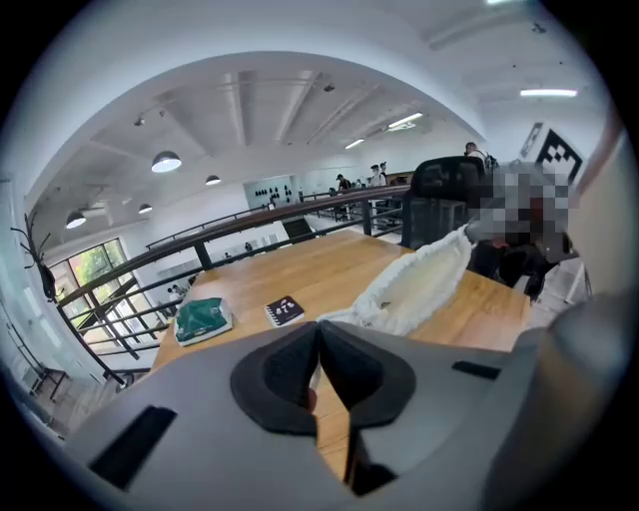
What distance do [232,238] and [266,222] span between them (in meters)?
5.998

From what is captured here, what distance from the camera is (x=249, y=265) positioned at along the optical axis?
74.2 cm

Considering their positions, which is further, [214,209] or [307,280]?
[214,209]

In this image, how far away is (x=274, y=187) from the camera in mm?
6315

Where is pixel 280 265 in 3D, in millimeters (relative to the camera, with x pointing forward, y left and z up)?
(683, 170, -74)

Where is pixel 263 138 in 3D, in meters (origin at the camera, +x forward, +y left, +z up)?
(4.848, 2.077, 4.346)

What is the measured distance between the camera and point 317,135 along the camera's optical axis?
518.9 cm

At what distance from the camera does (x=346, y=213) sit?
398.4cm

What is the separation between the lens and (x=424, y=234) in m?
0.618

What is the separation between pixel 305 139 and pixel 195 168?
4.676m

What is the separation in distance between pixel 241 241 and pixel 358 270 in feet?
21.191

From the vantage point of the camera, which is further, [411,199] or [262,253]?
[262,253]

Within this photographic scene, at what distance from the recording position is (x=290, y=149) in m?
5.792

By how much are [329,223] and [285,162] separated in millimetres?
3596

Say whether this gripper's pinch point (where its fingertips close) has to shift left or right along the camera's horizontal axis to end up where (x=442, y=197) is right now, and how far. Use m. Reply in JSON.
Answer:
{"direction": "right", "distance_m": 0.517}

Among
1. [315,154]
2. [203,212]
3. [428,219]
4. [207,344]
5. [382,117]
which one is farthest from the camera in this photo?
[315,154]

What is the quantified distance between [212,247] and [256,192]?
303.2cm

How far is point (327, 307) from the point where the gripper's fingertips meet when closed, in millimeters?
298

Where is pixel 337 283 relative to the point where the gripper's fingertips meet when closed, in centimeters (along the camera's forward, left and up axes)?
(37.3, -6.2, -5.8)

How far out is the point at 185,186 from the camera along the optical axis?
4.471 m

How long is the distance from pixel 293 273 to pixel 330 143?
7.843 meters

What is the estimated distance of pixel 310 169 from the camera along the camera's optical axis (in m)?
6.486

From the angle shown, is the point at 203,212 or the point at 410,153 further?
the point at 203,212

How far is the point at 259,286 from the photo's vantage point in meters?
0.539

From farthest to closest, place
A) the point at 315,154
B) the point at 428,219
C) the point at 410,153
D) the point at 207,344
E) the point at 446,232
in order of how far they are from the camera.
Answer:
1. the point at 315,154
2. the point at 410,153
3. the point at 428,219
4. the point at 446,232
5. the point at 207,344

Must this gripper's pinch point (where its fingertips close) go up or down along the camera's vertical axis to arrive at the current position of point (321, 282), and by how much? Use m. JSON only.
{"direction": "down", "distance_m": 0.059}

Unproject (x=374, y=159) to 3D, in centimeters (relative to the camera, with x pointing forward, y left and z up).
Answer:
(586.9, -260.1, 407.2)
